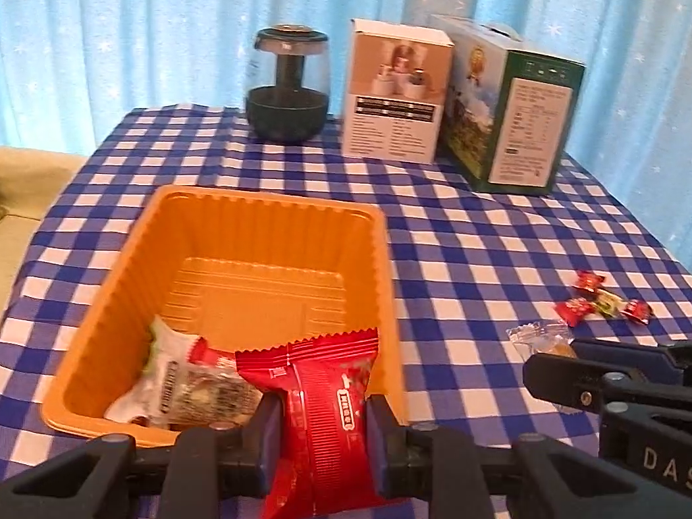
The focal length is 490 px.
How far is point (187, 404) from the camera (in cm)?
30.7
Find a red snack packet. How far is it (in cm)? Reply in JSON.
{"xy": [322, 476], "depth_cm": 13.9}
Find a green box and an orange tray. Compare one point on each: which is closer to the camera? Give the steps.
Green box: pixel (512, 95), depth ≈ 54.8 cm
Orange tray: pixel (245, 271), depth ≈ 46.0 cm
Compare the depths: 46.0 < 54.8
Closer: orange tray
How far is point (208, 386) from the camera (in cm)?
31.2
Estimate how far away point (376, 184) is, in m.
0.619
